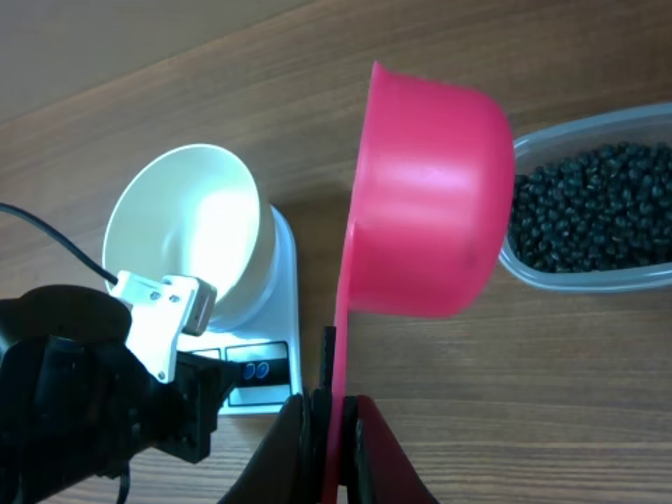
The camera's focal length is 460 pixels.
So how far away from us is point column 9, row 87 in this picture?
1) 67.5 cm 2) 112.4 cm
1
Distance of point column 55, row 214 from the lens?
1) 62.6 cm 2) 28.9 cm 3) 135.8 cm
1
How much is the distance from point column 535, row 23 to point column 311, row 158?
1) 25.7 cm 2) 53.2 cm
1
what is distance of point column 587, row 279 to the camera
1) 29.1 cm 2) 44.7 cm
1
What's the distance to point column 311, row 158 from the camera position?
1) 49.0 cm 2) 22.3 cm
1
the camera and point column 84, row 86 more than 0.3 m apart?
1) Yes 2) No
1
